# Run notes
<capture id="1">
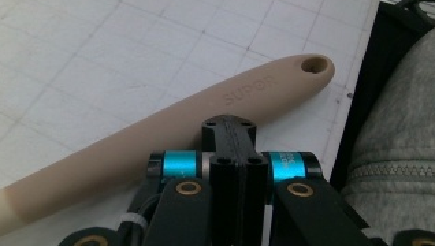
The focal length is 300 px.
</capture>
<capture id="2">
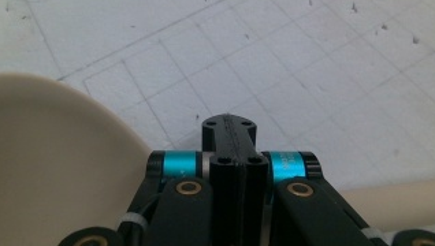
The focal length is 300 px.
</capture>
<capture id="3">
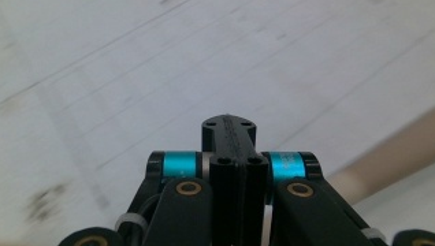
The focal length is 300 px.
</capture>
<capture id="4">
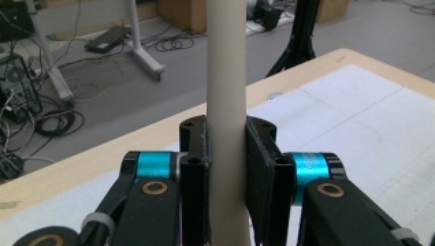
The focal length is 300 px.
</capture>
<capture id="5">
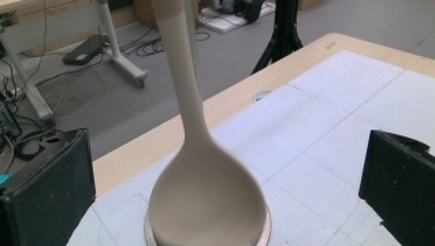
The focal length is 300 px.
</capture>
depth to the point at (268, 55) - 161.6 centimeters
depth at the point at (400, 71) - 60.7 centimeters
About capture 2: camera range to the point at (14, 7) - 14.5 centimeters
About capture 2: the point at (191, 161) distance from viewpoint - 7.5 centimeters
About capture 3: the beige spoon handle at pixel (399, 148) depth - 15.1 centimeters
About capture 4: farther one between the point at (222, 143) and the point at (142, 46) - the point at (142, 46)
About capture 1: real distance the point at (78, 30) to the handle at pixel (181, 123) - 8.3 centimeters
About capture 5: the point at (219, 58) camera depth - 207.1 centimeters
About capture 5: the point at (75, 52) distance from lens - 212.3 centimeters
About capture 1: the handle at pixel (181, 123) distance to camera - 9.9 centimeters
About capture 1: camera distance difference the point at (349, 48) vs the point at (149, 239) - 9.8 centimeters
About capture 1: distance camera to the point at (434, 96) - 19.2 centimeters
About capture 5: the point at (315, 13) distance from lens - 277.6 centimeters
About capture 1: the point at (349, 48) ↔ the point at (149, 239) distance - 13.5 centimeters
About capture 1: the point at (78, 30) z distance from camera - 14.0 centimeters
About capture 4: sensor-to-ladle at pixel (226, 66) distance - 9.3 centimeters
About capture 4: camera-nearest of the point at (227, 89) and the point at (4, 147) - the point at (227, 89)
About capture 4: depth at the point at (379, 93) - 66.7 centimeters
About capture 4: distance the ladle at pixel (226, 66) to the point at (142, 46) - 235.8 centimeters
